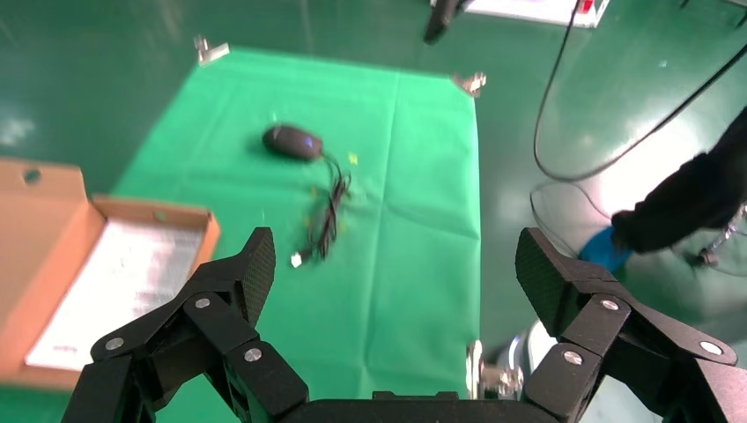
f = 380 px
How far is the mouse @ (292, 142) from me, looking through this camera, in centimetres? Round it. The mouse @ (292, 142) lies at roughly 60 centimetres from the camera.
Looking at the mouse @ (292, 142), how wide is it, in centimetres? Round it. To fit around the mouse @ (292, 142), the fingers should spread 5 centimetres.
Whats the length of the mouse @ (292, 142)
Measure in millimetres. Judging from the image, the mouse @ (292, 142) is about 94 millimetres long.
